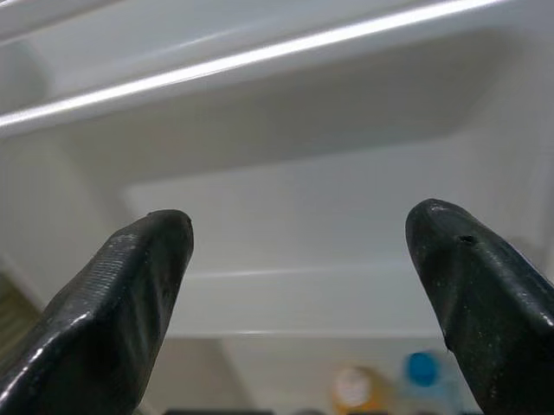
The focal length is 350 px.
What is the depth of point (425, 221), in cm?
9.0
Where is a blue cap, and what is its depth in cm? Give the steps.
Position in the image: (421, 367)
Edges: (406, 370), (438, 370)
Size in pixels = 438 - 406 = 32 px
Real size ≈ 3.0 cm
Depth = focal length × real size / size in pixels = 350 × 3.0 / 32 = 32.8 cm
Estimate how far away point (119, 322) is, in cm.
6.0
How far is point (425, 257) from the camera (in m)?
0.09
